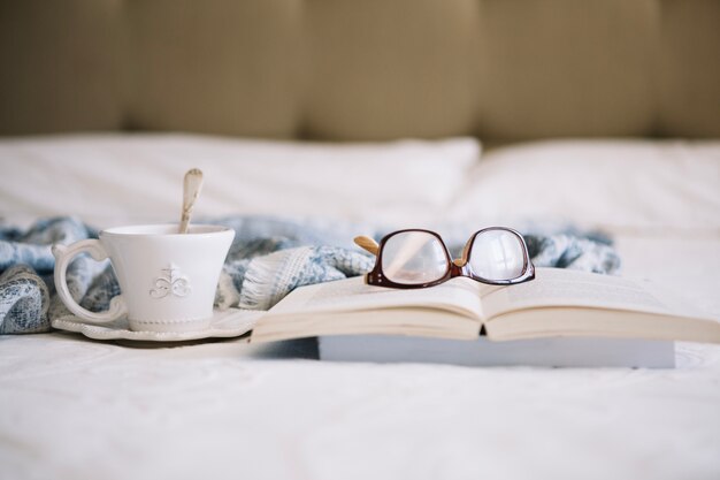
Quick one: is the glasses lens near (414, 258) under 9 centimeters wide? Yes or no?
yes
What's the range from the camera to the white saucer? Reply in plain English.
Around 100.9 centimeters.
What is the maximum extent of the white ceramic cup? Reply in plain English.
It's 12.9 centimeters long.
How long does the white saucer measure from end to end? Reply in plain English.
16.2 centimeters, roughly.
